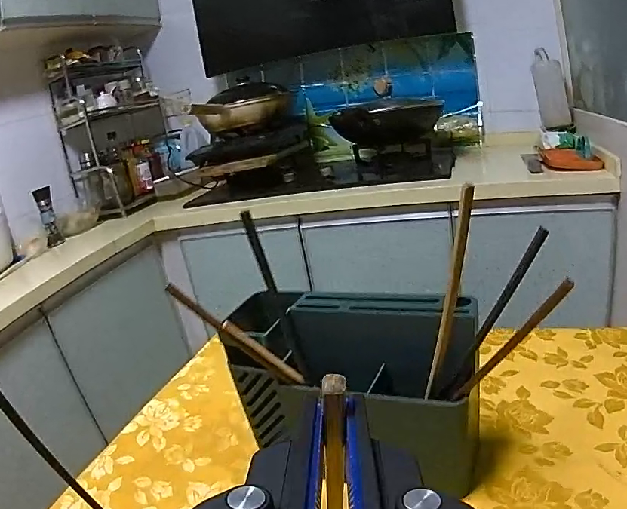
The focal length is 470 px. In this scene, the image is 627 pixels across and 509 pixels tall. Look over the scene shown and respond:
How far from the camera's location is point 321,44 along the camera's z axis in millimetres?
1356

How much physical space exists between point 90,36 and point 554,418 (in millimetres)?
1703

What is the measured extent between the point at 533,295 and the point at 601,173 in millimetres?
333

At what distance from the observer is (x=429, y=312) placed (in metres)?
0.34

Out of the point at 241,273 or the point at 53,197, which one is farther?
the point at 53,197

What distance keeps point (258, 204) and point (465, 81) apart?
799mm

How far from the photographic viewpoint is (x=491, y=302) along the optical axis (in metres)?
1.04

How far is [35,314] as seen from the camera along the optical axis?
86.5 centimetres

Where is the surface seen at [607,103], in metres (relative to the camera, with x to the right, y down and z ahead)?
(0.692, -0.379, 0.907)

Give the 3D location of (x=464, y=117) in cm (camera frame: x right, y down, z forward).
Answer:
(48.8, -45.8, 142.4)

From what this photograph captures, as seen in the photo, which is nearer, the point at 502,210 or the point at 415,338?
the point at 415,338

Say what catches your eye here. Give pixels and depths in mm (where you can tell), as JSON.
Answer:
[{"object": "holder", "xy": [384, 399], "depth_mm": 332}, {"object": "light wooden chopstick", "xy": [335, 497]}, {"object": "worktop", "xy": [603, 406], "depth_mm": 400}]

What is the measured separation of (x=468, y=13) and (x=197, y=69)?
3.263ft

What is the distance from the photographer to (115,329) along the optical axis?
1100 mm

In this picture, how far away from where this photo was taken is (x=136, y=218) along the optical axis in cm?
132.3

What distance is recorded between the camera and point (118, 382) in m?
1.09

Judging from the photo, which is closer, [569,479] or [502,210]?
[569,479]

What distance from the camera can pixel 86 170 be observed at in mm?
1388
